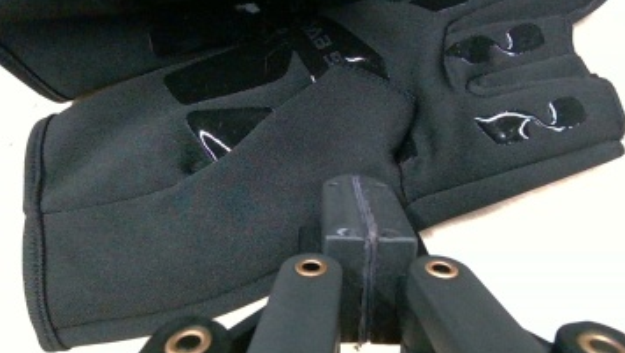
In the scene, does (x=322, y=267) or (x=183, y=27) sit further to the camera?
(x=183, y=27)

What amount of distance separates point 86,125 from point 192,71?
48 mm

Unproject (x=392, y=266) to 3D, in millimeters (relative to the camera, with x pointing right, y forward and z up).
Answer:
(16, 76, -18)

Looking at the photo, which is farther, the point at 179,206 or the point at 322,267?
the point at 179,206

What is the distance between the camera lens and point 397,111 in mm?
147

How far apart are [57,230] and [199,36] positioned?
3.97 inches

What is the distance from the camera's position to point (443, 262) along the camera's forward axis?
70 millimetres

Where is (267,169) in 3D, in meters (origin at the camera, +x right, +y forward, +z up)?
(-0.015, 0.131, 0.002)

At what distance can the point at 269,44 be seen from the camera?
0.17 metres

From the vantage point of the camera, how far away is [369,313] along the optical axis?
78 millimetres

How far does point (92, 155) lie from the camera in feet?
0.47

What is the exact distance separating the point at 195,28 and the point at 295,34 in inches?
1.78

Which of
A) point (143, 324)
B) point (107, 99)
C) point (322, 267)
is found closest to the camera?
point (322, 267)

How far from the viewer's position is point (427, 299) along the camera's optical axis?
62 millimetres

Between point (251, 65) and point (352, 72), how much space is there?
4.4 cm

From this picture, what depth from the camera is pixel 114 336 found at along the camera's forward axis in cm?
10.4

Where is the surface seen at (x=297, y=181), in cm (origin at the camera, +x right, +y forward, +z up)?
(-0.5, 12.8, -0.2)

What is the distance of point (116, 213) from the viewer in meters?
0.12

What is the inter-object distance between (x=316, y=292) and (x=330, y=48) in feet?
0.42

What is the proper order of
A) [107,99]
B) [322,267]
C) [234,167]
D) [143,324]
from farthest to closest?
[107,99] > [234,167] > [143,324] > [322,267]

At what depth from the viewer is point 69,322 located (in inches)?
4.18

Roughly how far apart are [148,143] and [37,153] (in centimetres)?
4.3

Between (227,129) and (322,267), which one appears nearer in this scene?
(322,267)
